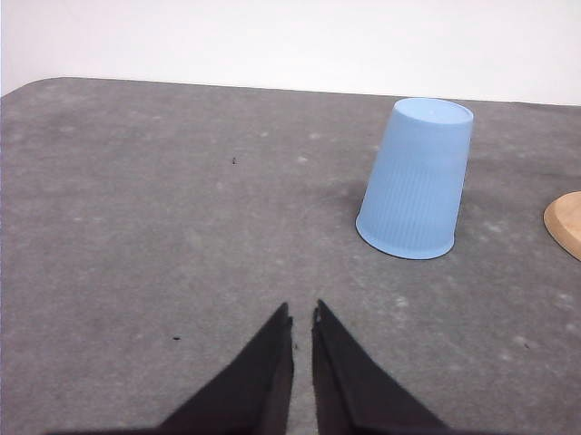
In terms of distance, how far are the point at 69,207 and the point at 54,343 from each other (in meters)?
0.156

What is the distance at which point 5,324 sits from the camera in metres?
0.251

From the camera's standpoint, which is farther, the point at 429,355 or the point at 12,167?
the point at 12,167

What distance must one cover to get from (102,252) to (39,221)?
0.075 m

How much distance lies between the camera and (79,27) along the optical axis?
2.135ft

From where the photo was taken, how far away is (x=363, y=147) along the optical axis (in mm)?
516

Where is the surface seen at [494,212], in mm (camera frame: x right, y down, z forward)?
(186, -4, 402)

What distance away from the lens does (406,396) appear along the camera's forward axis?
78 mm

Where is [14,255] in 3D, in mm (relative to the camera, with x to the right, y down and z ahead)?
(-212, 28, 306)

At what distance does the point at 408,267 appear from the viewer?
324 millimetres

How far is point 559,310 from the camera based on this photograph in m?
0.295

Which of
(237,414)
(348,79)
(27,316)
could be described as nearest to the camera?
(237,414)

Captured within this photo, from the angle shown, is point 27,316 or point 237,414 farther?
point 27,316

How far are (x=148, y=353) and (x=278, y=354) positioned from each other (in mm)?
177

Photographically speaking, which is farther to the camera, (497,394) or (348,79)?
(348,79)

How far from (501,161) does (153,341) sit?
1.459 feet

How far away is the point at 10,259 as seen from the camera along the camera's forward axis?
0.989ft

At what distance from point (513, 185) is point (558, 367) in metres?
0.251

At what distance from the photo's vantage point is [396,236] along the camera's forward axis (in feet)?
1.076

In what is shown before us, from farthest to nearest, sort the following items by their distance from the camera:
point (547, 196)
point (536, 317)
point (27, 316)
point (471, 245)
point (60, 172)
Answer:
point (547, 196) > point (60, 172) > point (471, 245) > point (536, 317) > point (27, 316)

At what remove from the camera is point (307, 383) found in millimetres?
230

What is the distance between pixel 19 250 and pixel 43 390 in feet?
0.449

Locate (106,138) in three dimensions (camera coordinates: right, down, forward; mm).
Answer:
(-231, -93, 489)
